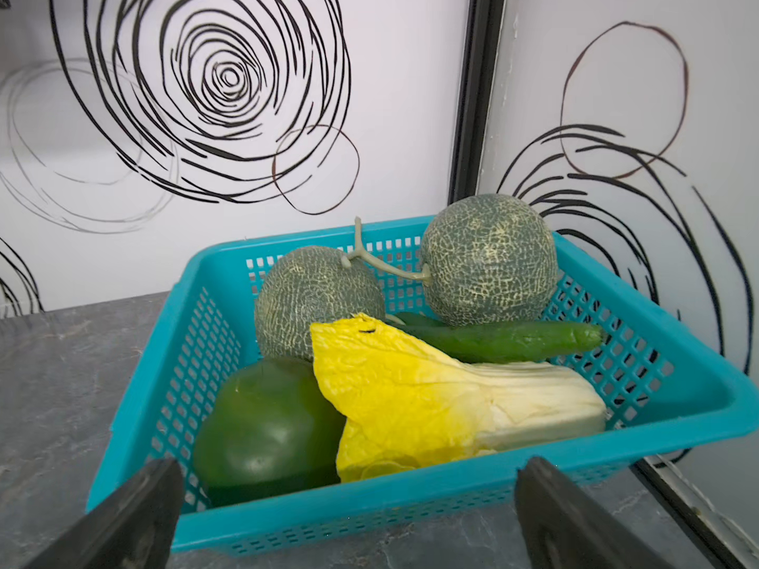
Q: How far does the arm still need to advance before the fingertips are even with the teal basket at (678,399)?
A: Still 10 centimeters.
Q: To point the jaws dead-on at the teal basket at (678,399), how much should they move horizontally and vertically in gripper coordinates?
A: Move 20 centimeters right and 7 centimeters down.
